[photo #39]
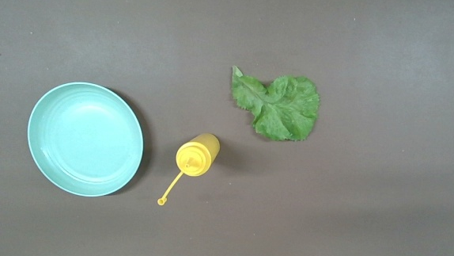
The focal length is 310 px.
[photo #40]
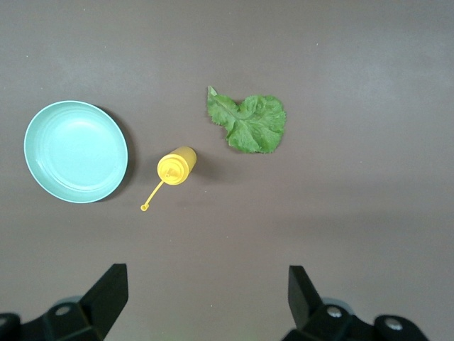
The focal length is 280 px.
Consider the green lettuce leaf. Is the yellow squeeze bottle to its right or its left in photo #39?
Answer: left
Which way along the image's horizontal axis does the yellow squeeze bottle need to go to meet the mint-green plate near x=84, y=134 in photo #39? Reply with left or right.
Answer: left
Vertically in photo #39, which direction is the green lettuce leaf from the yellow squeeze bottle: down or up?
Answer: up
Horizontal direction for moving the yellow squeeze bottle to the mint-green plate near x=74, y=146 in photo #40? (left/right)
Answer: left
